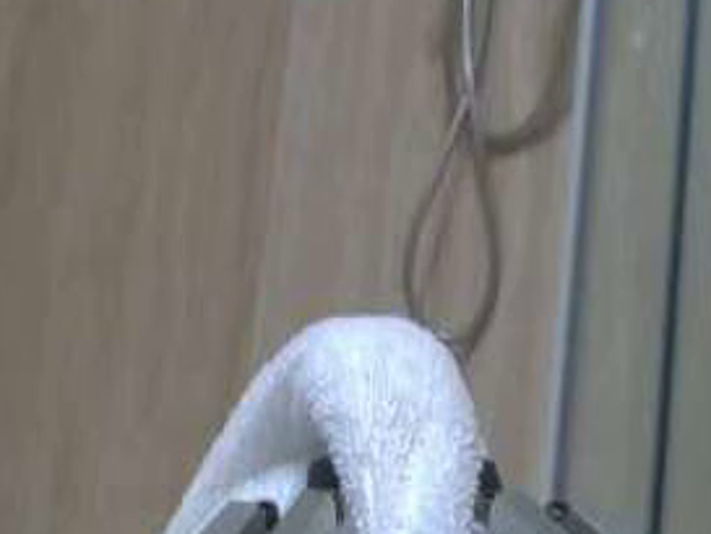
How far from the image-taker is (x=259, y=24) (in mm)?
1387

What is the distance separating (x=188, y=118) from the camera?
1294mm

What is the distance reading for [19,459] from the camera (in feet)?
3.665

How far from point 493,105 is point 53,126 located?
1.957 feet

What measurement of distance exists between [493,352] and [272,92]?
1.762 ft

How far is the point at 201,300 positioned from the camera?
1316 mm

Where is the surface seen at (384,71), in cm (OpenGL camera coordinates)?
(4.4, 22.6, -128.9)

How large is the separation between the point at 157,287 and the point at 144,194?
0.106 m

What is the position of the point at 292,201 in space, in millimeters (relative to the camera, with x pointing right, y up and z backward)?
(-100, 82, -1371)

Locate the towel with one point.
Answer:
(365, 441)

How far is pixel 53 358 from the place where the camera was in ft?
3.768

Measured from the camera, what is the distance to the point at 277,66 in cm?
141.6

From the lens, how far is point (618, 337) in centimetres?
98.1

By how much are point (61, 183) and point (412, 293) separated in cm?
49.4

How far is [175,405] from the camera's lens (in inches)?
50.74
